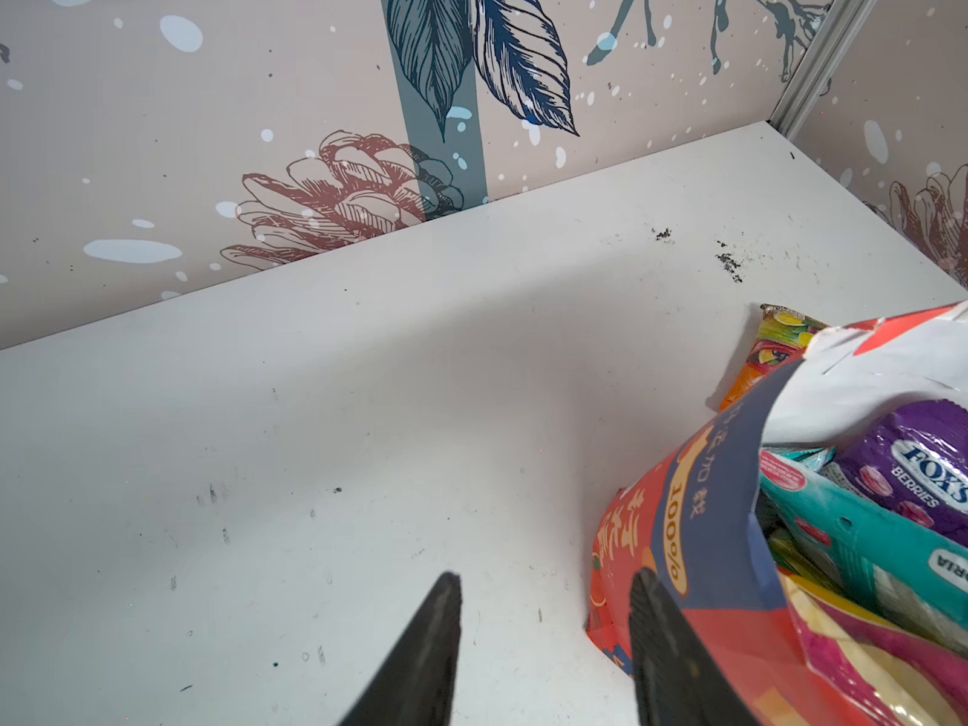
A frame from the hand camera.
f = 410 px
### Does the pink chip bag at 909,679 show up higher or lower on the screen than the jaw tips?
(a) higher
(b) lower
(b) lower

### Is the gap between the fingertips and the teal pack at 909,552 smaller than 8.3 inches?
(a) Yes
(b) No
(a) Yes

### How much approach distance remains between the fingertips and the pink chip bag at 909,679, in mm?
13 millimeters.

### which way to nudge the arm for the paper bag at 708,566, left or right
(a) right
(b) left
(a) right

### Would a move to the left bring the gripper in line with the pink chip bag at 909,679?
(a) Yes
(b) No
(b) No

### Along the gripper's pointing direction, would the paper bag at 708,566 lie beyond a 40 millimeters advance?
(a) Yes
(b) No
(b) No

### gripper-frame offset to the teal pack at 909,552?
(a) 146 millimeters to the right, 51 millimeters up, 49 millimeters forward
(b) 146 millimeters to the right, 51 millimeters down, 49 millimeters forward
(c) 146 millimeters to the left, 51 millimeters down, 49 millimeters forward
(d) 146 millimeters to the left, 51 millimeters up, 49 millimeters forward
(b) 146 millimeters to the right, 51 millimeters down, 49 millimeters forward

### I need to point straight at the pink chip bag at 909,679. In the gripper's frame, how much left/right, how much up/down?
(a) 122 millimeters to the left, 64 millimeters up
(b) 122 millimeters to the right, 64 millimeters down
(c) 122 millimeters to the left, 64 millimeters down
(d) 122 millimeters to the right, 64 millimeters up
(b) 122 millimeters to the right, 64 millimeters down

